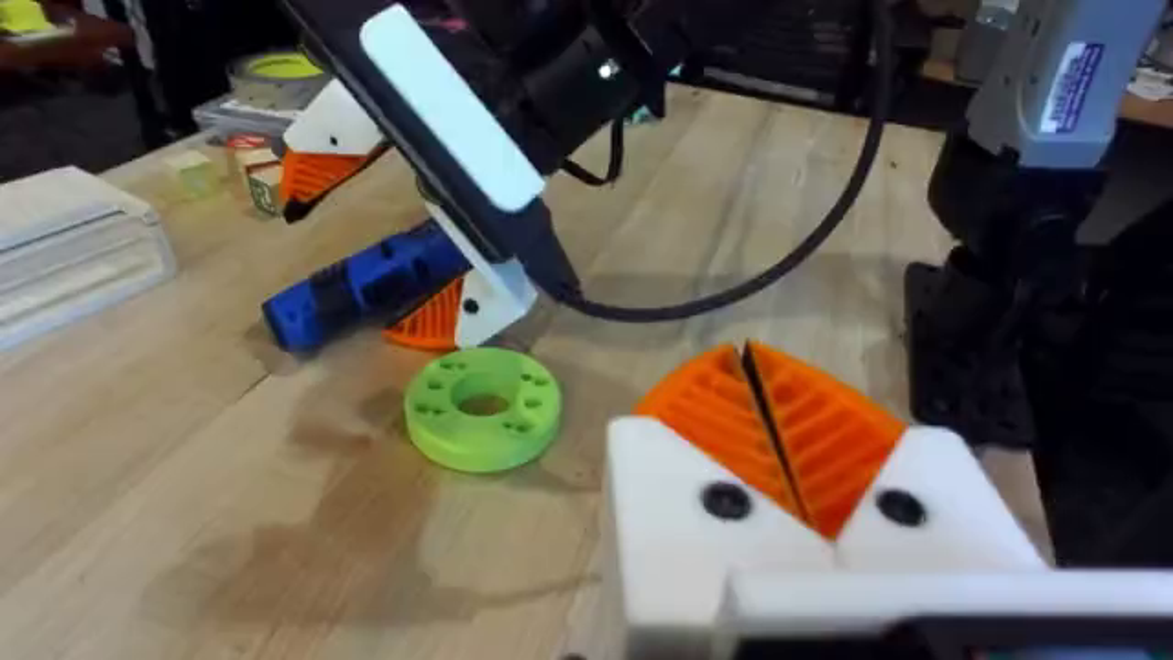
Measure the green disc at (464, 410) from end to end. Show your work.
Actual size ≈ 8.5 cm
Opposite edges: (405, 410), (559, 410)
Size in pixels = 559 - 405 = 154 px
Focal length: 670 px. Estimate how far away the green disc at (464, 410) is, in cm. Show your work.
Distance from the camera = focal length × actual size / size in pixels = 670 × 8.5 / 154 = 37.0 cm
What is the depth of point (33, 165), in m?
2.418
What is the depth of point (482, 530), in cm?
33.1
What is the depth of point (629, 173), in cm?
68.3
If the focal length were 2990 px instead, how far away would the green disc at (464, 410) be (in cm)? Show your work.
Distance from the camera = focal length × actual size / size in pixels = 2990 × 8.5 / 154 = 165.0 cm
